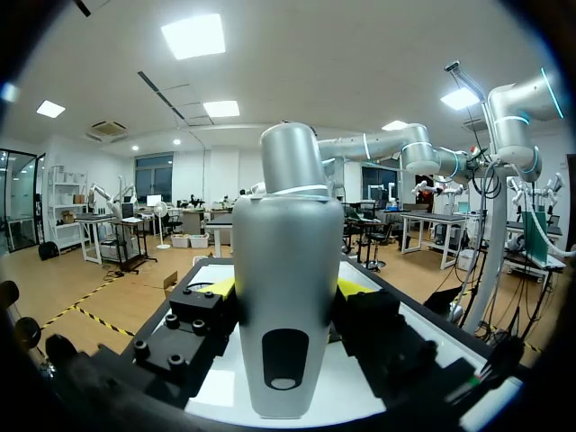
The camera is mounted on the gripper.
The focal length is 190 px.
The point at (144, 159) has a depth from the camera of 477 centimetres.
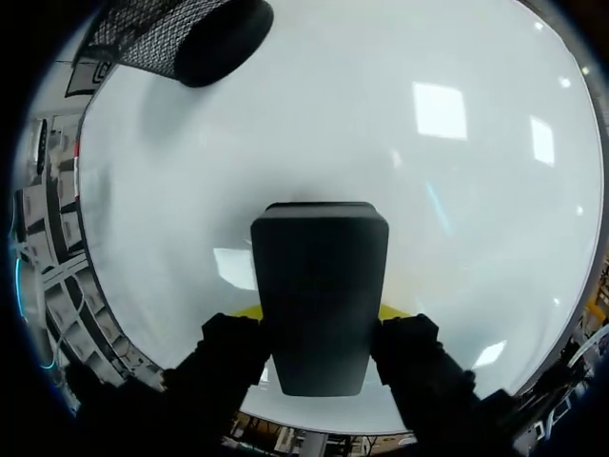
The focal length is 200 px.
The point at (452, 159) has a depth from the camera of 8 centimetres.
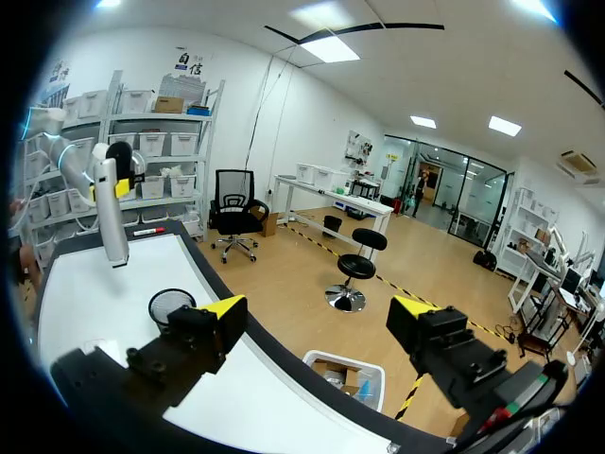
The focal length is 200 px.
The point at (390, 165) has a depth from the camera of 554 centimetres.
